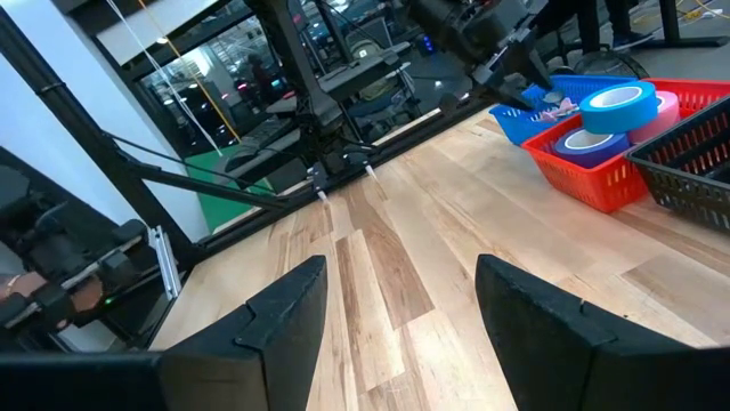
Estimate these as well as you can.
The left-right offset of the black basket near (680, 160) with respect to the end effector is 24.3cm right.
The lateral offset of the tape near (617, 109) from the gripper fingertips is 21.1cm right.
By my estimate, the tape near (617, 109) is 32.9cm from the camera.
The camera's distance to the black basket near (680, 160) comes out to 30.0cm.
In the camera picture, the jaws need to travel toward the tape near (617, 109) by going up.
